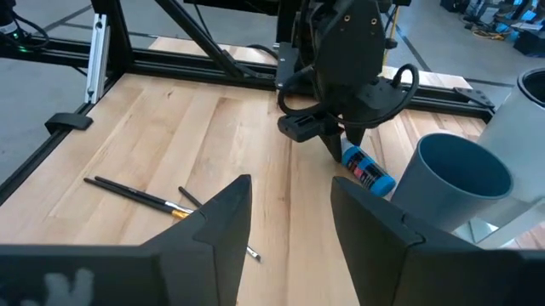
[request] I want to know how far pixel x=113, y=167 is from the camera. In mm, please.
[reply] 369 millimeters.
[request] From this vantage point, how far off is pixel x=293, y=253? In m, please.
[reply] 0.308 meters.
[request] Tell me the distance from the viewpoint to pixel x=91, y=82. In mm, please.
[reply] 466 millimeters.
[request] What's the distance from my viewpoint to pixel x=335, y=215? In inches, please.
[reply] 4.0 inches.
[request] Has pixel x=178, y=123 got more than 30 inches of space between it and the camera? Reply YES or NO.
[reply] NO.
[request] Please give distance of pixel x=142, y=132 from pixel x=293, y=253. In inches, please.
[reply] 11.4 inches.
